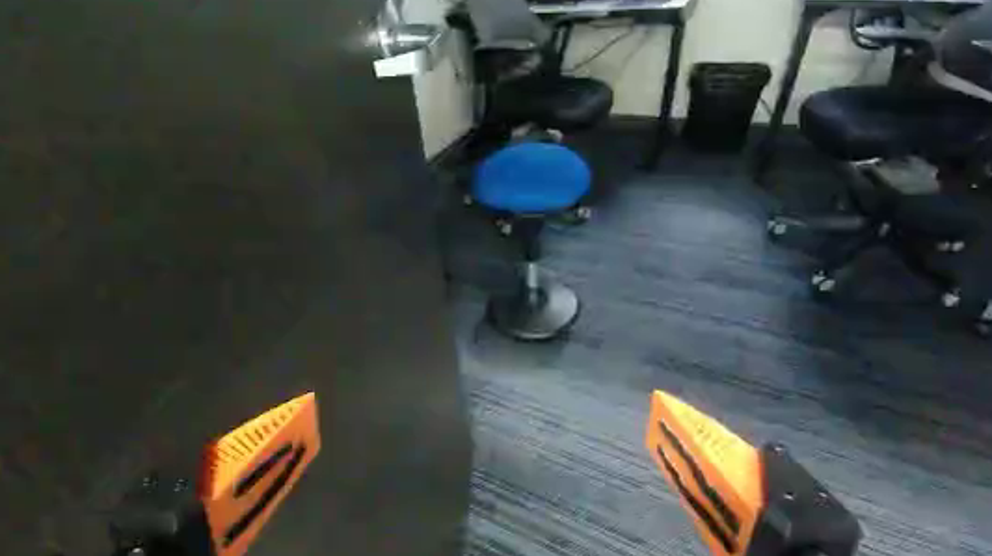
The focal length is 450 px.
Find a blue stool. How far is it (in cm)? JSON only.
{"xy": [536, 181], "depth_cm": 118.0}
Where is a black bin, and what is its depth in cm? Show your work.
Pixel: (726, 88)
Edge pixels: (692, 101), (754, 110)
Apparent span = √((754 - 692)² + (110 - 101)²) = 63 px
Actual span ≈ 30.4 cm
Depth = focal length × actual span / apparent span = 450 × 30.4 / 63 = 217.1 cm
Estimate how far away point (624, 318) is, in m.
1.502
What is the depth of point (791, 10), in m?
2.064
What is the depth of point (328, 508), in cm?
37.6
